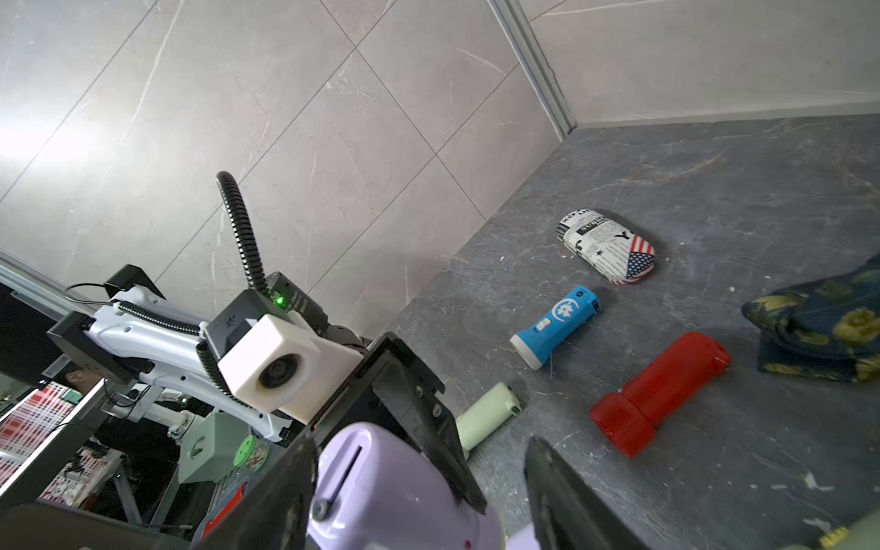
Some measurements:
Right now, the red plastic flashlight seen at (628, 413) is 257 millimeters from the gripper tips.
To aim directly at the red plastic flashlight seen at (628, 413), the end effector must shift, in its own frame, down.
